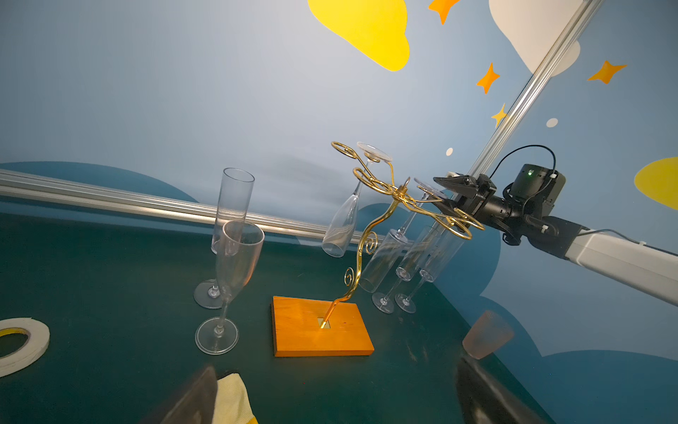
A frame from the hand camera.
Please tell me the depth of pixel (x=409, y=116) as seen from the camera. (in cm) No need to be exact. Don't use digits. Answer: Sixty-two centimetres.
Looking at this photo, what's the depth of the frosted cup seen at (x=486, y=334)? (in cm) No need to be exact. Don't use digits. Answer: Sixty-one centimetres.
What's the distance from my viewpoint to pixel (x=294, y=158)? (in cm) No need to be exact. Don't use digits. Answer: Fifty-eight centimetres.
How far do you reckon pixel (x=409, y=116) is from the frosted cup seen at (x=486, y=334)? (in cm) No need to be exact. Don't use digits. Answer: Fifty-six centimetres.
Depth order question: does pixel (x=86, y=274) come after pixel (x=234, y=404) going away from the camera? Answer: Yes.
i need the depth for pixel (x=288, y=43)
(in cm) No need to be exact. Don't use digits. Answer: Forty-four centimetres.
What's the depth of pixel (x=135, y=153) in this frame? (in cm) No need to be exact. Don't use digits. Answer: Forty-five centimetres.
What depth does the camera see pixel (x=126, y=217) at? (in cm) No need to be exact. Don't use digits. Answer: Forty-nine centimetres.
